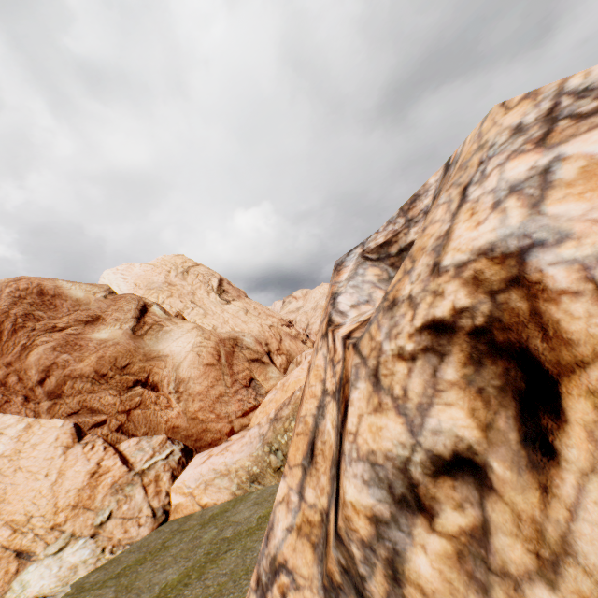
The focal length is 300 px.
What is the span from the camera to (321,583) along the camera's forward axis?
4.04 meters

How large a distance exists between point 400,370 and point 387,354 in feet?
0.95

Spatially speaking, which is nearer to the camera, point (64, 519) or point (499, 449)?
point (499, 449)

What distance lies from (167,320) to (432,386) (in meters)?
18.8

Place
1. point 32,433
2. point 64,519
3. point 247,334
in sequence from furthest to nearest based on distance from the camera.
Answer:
point 247,334 → point 32,433 → point 64,519

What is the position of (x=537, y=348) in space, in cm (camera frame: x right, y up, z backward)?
(195, -40, -244)

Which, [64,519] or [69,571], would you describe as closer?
[69,571]

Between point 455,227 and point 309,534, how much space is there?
480 centimetres

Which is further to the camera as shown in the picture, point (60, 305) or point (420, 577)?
point (60, 305)

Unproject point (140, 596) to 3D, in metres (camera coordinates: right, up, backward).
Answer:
(-3.82, -7.18, -7.21)

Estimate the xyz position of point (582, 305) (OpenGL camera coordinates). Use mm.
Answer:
(2101, -45, -2215)

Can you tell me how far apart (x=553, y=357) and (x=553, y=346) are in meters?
0.09

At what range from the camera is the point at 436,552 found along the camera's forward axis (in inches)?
112

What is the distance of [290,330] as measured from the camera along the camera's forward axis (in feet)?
94.3

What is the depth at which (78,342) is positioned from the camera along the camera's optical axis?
1602 cm

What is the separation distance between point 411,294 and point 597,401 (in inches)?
73.3

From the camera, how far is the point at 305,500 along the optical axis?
190 inches

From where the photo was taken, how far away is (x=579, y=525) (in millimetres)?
2039

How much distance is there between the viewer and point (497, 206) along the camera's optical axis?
119 inches

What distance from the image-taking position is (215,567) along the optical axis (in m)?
7.46

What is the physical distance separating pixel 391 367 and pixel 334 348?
1.79 meters

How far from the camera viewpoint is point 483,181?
3.46 metres

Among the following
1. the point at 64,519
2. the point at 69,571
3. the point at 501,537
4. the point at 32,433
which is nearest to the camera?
the point at 501,537
